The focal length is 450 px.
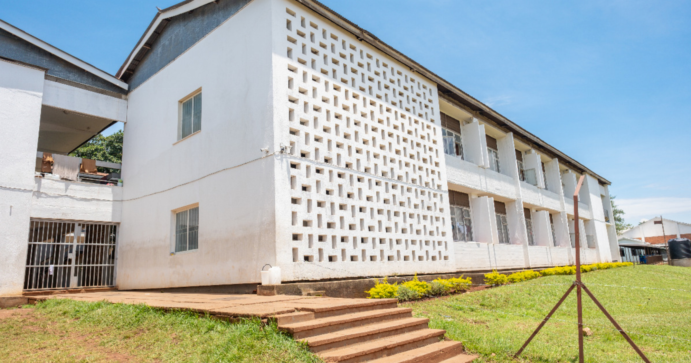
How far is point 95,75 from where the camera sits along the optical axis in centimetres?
1358

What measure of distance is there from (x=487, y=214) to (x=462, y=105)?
12.8 feet

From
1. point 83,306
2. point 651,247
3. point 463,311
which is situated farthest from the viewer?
point 651,247

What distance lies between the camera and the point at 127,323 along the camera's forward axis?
577cm

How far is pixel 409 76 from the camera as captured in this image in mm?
12992

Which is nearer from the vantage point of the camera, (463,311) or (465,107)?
(463,311)

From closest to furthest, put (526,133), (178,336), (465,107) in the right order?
(178,336) < (465,107) < (526,133)

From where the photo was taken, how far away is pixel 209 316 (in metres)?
5.40

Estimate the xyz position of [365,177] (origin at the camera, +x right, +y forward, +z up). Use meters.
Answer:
(0.47, 10.30, 0.10)

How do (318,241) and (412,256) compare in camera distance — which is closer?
(318,241)

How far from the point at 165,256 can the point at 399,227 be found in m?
5.85

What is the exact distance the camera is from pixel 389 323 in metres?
5.68

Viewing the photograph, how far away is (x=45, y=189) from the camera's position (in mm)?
11562

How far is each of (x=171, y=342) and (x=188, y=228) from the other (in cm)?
631

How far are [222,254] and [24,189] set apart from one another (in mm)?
5421

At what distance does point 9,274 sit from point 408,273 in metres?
9.20

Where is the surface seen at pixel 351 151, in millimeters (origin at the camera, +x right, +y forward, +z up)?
(130, 10195, 681)

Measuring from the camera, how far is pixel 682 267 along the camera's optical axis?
2227 cm

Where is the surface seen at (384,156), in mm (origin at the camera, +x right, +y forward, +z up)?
(955, 11094, 612)

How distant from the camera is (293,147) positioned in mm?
8977

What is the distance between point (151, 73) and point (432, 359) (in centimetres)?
1204

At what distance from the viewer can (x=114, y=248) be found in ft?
42.7

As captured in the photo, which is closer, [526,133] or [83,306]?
[83,306]
